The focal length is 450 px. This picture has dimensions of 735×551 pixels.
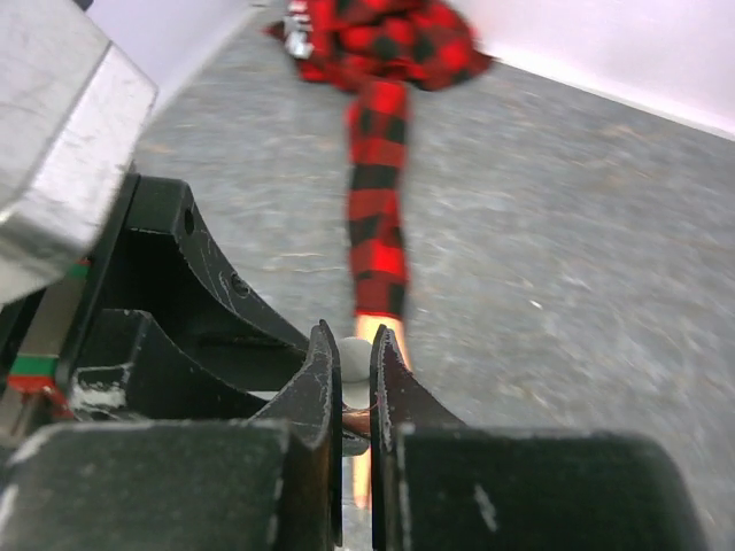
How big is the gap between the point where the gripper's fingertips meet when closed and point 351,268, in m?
0.367

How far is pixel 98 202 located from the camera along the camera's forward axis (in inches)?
2.57

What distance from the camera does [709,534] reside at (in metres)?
0.030

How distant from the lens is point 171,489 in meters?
0.032

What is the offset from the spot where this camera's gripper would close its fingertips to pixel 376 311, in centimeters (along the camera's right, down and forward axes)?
(1.3, 1.6, 32.1)

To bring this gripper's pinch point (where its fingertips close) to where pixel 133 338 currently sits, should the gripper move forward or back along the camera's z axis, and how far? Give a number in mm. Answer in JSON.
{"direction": "back", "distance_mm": 55}

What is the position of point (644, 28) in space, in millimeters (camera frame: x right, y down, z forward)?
(359, -319, 571)

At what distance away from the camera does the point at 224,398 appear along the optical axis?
0.130m

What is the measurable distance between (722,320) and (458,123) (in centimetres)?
40.2

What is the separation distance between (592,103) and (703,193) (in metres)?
0.191

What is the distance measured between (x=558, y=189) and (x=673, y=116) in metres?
0.217

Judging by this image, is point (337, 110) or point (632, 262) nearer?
point (632, 262)

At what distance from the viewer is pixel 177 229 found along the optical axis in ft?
0.378

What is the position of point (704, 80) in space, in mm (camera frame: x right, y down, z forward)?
(447, -258, 586)

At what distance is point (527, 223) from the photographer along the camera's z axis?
0.560 meters

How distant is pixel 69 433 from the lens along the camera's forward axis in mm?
35

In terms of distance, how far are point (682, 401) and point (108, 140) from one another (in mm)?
561

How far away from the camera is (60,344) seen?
90 mm

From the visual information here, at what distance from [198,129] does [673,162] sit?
66.1cm

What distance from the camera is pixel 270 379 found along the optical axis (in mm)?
163

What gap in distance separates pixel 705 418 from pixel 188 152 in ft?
2.314

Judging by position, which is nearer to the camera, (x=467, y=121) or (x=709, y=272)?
(x=709, y=272)

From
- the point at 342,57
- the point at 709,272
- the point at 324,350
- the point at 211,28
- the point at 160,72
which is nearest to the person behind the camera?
the point at 324,350

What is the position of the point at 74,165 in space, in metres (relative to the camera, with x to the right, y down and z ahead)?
(-0.040, -0.015, 0.061)

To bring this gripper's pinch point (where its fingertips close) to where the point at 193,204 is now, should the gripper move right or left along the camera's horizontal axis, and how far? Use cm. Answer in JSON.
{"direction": "left", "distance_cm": 4.7}

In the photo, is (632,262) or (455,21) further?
(455,21)

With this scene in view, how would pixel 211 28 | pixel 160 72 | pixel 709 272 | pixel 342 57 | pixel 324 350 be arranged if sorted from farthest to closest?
pixel 211 28, pixel 160 72, pixel 342 57, pixel 709 272, pixel 324 350
